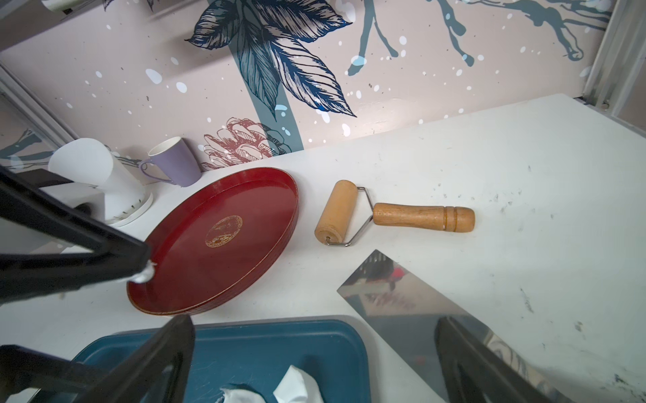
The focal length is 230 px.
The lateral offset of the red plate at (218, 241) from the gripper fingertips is nineteen centimetres to the left.
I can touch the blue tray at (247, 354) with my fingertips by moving eight centimetres to the left, sixteen centimetres down and eight centimetres forward.
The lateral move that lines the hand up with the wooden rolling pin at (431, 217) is thirteen centimetres to the right.
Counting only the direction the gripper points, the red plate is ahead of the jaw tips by twenty-six centimetres.
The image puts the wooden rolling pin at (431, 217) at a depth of twenty-seven centimetres.
